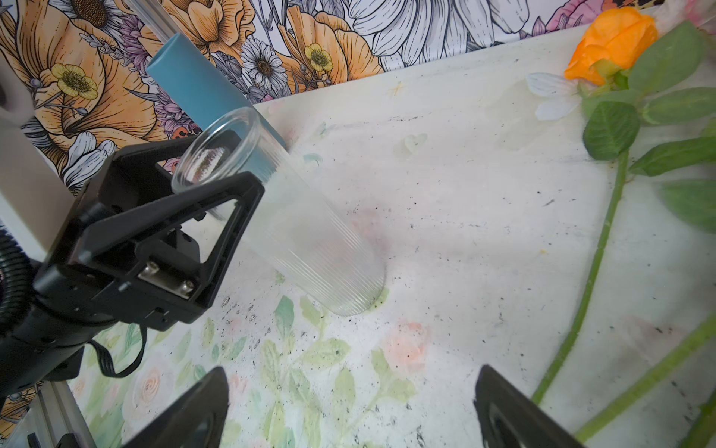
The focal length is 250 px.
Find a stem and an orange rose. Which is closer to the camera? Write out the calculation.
Stem: pixel (568, 344), depth ≈ 19.2 cm
Orange rose: pixel (622, 33), depth ≈ 24.0 cm
Compare the depths: 19.2 < 24.0
Closer: stem
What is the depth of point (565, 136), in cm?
26.7
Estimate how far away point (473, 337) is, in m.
0.223
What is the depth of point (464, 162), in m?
0.307
